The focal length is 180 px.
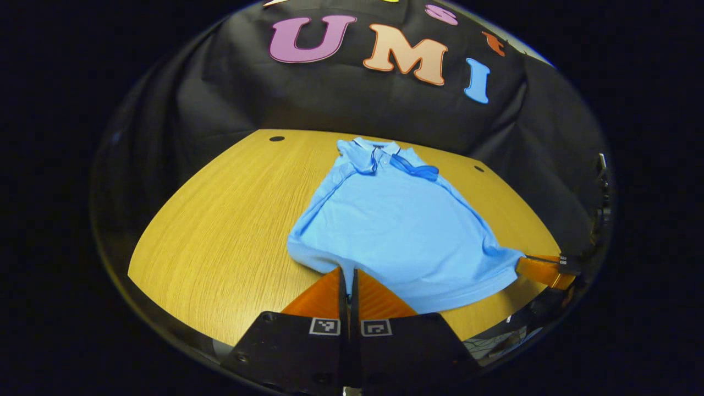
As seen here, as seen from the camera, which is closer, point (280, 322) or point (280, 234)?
point (280, 322)

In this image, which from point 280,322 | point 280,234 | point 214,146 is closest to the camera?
point 280,322

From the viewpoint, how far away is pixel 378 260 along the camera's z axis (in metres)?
0.215

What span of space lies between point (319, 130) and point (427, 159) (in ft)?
1.386

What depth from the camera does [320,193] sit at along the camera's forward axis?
30.3 centimetres

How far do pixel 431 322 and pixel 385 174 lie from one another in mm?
371

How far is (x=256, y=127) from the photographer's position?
58.0 centimetres

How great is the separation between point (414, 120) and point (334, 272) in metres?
0.692

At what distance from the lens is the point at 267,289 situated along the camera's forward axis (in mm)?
159

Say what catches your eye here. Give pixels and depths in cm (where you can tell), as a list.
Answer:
- collar [380, 149]
- shirt [393, 226]: 26.9 cm
- table [220, 220]: 22.1 cm

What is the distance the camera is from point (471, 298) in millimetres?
158

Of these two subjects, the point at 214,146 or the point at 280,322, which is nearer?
the point at 280,322

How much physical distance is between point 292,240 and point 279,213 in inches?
2.98

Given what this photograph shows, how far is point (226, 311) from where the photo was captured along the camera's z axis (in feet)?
0.392

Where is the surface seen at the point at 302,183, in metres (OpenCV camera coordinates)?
(-0.097, -0.042, 0.335)

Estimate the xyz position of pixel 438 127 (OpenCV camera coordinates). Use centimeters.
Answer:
(35.1, -34.6, 59.8)

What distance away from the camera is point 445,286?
0.182m

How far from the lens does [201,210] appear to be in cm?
22.4
